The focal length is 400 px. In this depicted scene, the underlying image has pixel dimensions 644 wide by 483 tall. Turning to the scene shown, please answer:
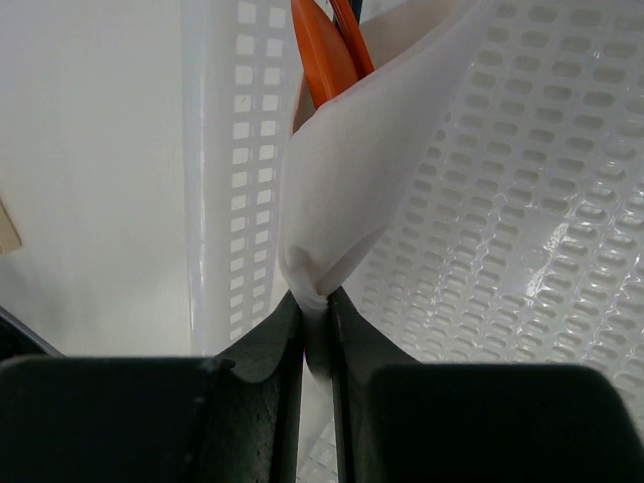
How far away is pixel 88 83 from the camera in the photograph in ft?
1.101

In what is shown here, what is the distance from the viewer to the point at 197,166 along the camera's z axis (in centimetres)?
15.5

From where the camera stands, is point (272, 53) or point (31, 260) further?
point (31, 260)

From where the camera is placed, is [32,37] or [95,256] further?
[95,256]

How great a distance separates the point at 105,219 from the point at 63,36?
0.165 metres

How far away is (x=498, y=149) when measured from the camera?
0.630ft

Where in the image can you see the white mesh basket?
(523, 231)

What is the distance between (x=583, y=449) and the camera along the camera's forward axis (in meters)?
0.029

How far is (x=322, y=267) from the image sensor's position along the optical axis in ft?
0.379

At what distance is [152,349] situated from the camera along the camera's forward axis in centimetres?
44.5

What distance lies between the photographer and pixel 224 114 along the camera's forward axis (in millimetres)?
150

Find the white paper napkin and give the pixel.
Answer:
(372, 151)

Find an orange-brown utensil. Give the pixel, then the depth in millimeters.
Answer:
(320,50), 100 millimeters

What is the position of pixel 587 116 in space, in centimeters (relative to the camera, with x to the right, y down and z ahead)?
(11.5, -5.4, 17.0)

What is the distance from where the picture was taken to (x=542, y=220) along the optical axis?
0.636 feet

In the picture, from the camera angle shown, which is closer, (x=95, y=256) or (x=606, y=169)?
(x=606, y=169)

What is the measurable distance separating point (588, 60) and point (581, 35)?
0.035 feet

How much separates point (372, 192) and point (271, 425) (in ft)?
0.220

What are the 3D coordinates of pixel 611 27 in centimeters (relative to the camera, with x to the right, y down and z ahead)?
(11.5, -8.5, 15.6)

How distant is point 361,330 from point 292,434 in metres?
0.028
